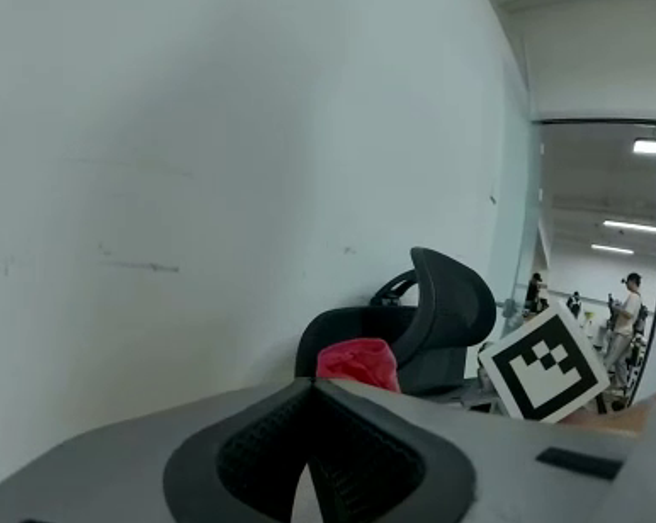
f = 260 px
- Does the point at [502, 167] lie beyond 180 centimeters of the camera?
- No.
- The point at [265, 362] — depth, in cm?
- 33.8 centimeters.
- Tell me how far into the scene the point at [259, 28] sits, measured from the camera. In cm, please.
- 25.5 centimeters.
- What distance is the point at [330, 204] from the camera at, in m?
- 0.379 meters.
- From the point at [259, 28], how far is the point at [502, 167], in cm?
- 111.9 centimeters.
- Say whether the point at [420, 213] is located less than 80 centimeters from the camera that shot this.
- Yes.
